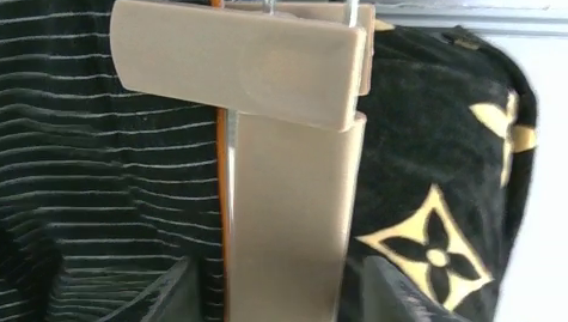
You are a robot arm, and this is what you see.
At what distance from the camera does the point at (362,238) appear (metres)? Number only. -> 0.551
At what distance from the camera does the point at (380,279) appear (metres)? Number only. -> 0.129
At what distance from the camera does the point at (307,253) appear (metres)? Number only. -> 0.127
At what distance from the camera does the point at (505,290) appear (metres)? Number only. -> 0.722
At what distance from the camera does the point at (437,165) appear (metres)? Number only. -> 0.569
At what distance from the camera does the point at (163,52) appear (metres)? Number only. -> 0.118
